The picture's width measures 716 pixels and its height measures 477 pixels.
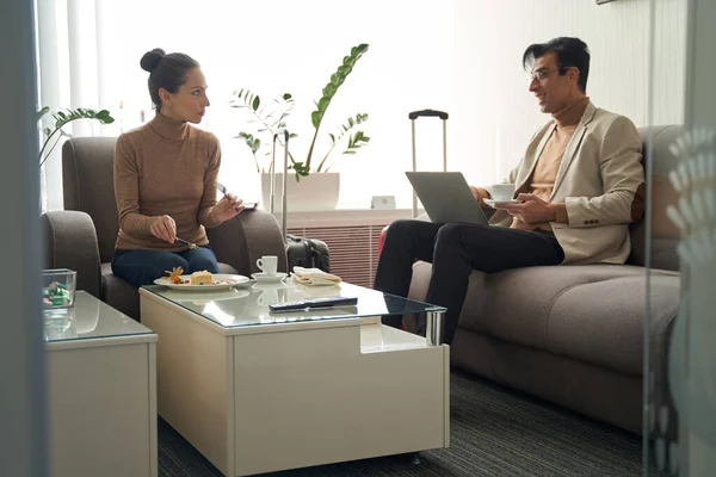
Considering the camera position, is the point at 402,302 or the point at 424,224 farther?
the point at 424,224

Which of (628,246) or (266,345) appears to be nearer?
(266,345)

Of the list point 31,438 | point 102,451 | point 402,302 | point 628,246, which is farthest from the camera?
point 628,246

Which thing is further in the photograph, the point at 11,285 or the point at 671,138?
the point at 671,138

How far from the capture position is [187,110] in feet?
9.86

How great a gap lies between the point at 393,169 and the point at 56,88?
6.15 ft

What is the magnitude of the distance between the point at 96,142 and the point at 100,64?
36.3 inches

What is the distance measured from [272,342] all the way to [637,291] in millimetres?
964

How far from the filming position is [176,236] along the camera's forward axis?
2.96 m

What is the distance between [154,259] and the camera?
2820mm

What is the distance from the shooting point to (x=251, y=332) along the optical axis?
1855 mm

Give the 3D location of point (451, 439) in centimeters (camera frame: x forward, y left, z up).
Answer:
(228, -25, -53)

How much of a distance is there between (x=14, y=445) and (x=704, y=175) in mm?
417

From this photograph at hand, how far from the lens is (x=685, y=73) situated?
1.72ft

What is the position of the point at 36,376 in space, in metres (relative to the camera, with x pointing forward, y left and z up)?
(0.35, 0.13, -0.06)

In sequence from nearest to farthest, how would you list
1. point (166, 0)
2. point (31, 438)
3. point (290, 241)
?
point (31, 438), point (290, 241), point (166, 0)

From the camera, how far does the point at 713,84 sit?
519 millimetres

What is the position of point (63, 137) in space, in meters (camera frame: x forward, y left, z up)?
(3.96, 1.35, 0.46)

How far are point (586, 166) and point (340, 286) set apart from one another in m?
0.95

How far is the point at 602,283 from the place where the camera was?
2.37 metres

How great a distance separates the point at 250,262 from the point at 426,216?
728 millimetres

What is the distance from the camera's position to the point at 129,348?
1.79 m

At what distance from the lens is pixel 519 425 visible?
2.41m
